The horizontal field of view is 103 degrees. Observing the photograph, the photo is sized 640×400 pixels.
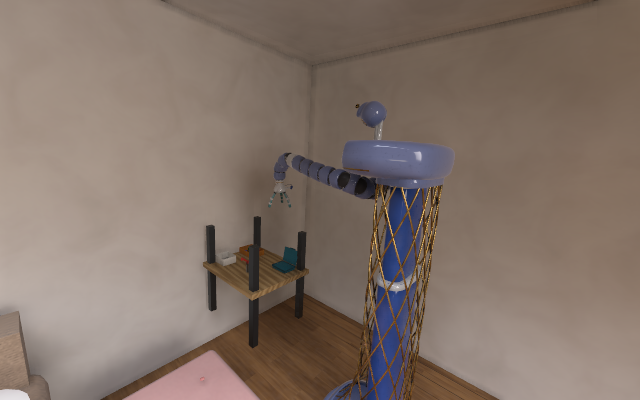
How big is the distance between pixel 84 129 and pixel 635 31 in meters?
3.096

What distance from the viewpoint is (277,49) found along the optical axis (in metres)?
2.403

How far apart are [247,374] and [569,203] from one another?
8.463ft

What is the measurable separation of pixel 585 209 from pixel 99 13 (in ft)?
10.135

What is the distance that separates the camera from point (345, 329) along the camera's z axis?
8.658ft

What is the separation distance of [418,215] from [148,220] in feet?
5.934

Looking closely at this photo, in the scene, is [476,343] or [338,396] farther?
[476,343]

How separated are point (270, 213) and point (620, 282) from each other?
258.7 cm

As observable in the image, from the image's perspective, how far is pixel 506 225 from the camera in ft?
5.950

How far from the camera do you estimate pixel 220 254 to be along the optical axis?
7.237ft

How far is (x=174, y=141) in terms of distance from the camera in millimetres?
1881

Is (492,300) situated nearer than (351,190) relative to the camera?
No

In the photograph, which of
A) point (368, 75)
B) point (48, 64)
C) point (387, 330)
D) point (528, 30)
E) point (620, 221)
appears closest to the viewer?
point (387, 330)

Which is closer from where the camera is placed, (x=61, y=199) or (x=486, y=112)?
(x=61, y=199)

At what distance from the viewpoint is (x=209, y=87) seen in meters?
2.007

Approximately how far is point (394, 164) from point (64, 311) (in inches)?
83.04

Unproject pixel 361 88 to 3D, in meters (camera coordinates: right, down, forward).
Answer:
(0.394, -1.059, 2.434)

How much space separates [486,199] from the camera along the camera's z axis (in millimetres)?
1875

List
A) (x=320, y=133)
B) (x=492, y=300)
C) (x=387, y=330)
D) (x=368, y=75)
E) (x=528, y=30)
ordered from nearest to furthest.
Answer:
(x=387, y=330) < (x=528, y=30) < (x=492, y=300) < (x=368, y=75) < (x=320, y=133)

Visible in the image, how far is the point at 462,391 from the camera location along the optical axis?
2011mm

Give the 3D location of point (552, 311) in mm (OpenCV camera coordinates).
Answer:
(1544, 740, 1701)

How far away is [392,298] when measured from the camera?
46.22 inches

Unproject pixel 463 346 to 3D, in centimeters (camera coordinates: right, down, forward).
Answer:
(117.0, 119.4, 208.9)
